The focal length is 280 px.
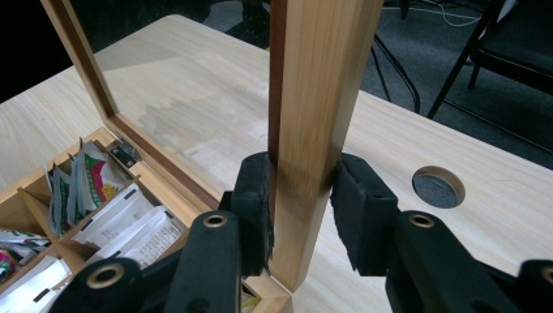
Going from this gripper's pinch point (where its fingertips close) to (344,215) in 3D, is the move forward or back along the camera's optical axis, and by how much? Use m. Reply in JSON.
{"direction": "back", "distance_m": 0.025}

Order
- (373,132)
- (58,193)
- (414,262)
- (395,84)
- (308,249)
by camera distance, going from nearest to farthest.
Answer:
(414,262) < (308,249) < (58,193) < (373,132) < (395,84)

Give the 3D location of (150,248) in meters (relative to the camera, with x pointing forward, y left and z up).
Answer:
(0.209, 0.093, -0.069)

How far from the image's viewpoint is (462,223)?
0.261 metres

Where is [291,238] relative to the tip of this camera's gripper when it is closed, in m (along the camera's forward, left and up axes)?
(0.017, 0.002, -0.031)

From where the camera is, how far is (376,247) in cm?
7.6

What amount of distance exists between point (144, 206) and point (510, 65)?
3.096 ft

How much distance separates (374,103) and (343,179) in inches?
12.03

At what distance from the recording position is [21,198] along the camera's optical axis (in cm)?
23.0

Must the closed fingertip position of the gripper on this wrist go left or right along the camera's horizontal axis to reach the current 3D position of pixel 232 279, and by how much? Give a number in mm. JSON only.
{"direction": "left", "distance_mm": 17}

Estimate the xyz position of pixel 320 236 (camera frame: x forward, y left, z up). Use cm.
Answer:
(26.3, -4.1, -7.5)

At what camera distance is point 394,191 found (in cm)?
28.7

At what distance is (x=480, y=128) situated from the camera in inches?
43.35

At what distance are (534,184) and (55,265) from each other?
42.4cm

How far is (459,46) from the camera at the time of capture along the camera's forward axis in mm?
1433

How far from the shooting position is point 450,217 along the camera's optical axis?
10.47 inches

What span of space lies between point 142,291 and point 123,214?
18.5 cm

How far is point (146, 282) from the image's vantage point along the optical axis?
0.061 meters

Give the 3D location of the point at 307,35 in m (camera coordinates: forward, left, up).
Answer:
(0.067, -0.007, 0.028)

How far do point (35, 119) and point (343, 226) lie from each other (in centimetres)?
47.3

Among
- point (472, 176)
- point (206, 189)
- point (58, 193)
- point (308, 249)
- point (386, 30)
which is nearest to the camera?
point (308, 249)

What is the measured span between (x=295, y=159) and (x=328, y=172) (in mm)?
12

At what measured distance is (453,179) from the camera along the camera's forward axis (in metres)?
0.291

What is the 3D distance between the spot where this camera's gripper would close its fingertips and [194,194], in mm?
107

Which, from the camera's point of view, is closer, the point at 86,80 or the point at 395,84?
the point at 86,80

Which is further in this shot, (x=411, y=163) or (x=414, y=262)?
(x=411, y=163)

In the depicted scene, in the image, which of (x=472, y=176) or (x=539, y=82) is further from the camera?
(x=539, y=82)
